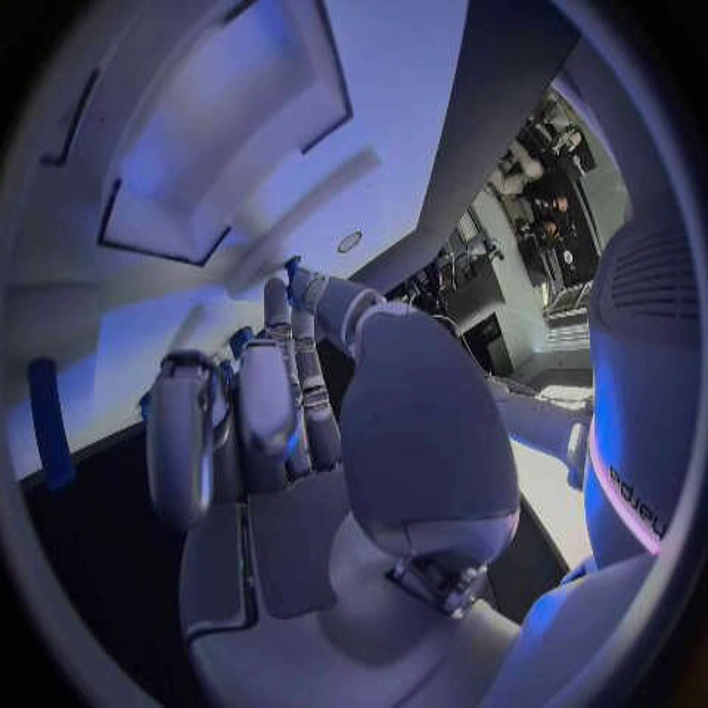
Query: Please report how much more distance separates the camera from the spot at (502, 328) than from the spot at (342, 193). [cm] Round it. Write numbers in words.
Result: two hundred forty-seven centimetres
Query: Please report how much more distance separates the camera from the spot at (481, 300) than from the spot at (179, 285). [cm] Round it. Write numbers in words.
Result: one hundred twenty-three centimetres
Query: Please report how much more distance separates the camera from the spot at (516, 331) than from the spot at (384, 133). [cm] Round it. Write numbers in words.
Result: two hundred forty centimetres
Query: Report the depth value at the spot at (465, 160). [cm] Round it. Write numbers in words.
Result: thirteen centimetres
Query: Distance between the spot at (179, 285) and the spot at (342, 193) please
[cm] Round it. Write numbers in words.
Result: ten centimetres
